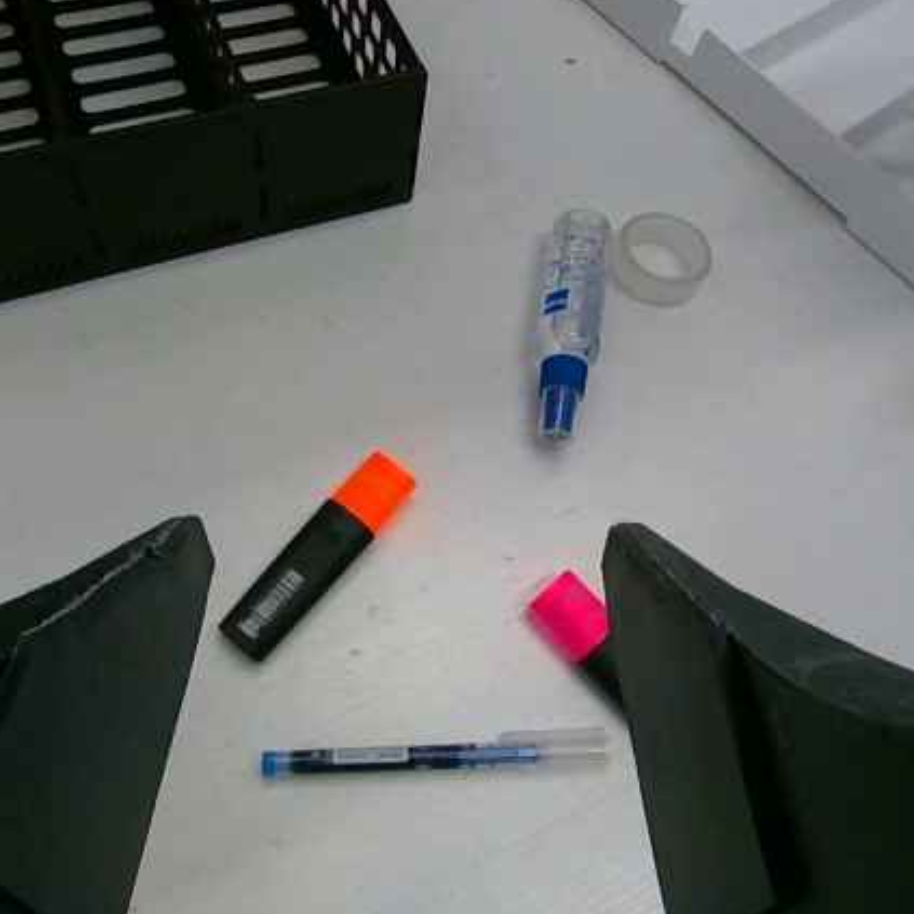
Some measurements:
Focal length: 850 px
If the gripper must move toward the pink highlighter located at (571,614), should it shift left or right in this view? right
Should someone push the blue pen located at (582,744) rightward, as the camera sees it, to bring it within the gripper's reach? no
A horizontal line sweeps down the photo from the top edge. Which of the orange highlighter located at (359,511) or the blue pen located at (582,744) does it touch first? the orange highlighter
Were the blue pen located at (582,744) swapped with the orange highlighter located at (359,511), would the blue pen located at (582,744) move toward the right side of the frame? no
